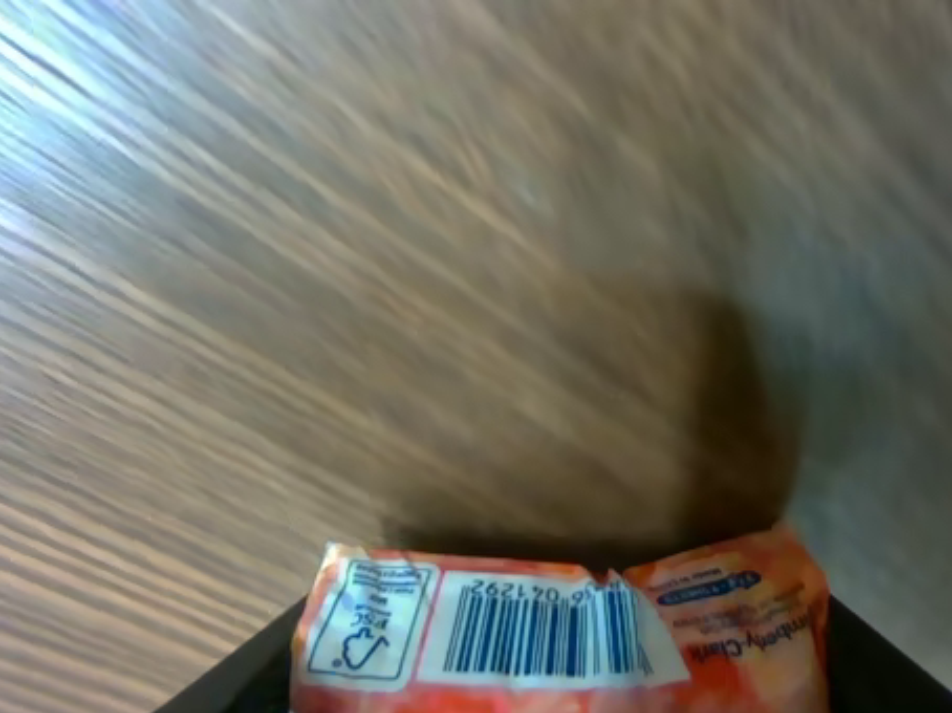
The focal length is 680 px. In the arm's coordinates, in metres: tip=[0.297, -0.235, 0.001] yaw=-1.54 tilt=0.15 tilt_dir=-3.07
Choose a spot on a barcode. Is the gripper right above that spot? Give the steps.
Barcode: pixel (537, 628)
Spot straight below the gripper: (565, 555)
Gap right in the picture ≈ -0.003 m
Gap up in the picture ≈ 0.017 m, ignoring height (the point only appears below the landing spot because of the viewpoint)
Picture right, in the arm's axes = (cos(yaw), sin(yaw)) = (cos(-1.54), sin(-1.54)) = (0.031, -1.000)
Picture up, in the arm's axes = (-sin(yaw), cos(yaw)) = (1.000, 0.031)
Move = gap right × picture right + gap up × picture up = -0.003 × (0.031, -1.000) + 0.017 × (1.000, 0.031) = (0.017, 0.004) m
Target = tip + move = (0.297, -0.235) + (0.017, 0.004) = (0.314, -0.231) m
Length of the move = √(0.017² + 0.004²) = 0.017 m
Lined up (within 0.02 m)? 0.017 < 0.02, so yes
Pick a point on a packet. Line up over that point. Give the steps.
Packet: pixel (571, 670)
Spot straight below the gripper: (565, 555)
Gap right in the picture ≈ 0.001 m
Gap up in the picture ≈ 0.017 m, ignoring height (the point only appears below the landing spot because of the viewpoint)
Picture right, in the arm's axes = (cos(yaw), sin(yaw)) = (cos(-1.54), sin(-1.54)) = (0.031, -1.000)
Picture up, in the arm's axes = (-sin(yaw), cos(yaw)) = (1.000, 0.031)
Move = gap right × picture right + gap up × picture up = 0.001 × (0.031, -1.000) + 0.017 × (1.000, 0.031) = (0.017, 0.000) m
Target = tip + move = (0.297, -0.235) + (0.017, 0.000) = (0.314, -0.235) m
Length of the move = √(0.017² + 0.000²) = 0.017 m
Lined up before moving (within 0.02 m)? 0.017 < 0.02, so yes
